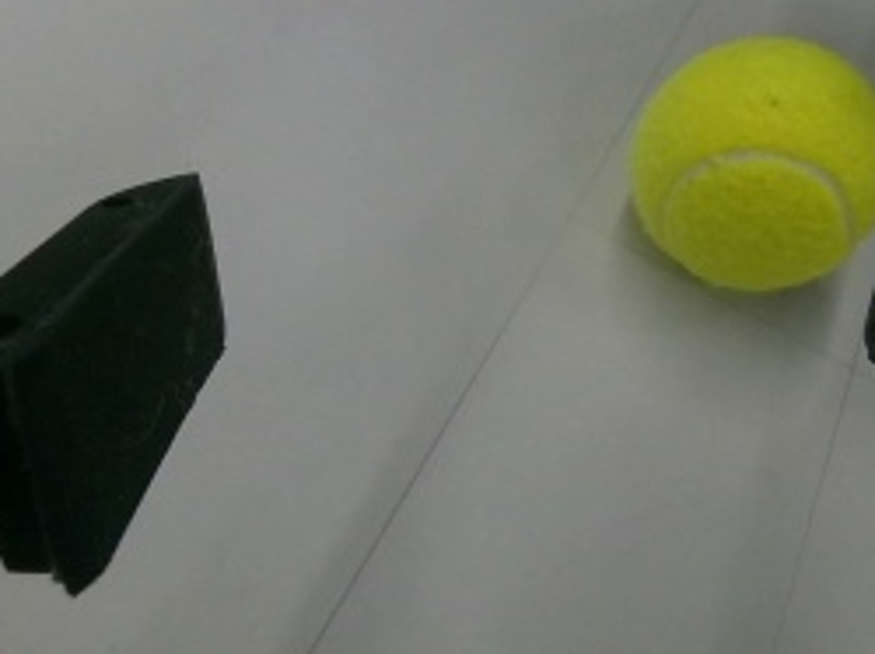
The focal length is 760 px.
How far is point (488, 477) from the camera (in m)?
0.184
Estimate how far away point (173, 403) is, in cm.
8.5
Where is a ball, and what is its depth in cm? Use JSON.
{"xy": [764, 162], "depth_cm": 17.5}
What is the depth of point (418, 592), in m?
0.169
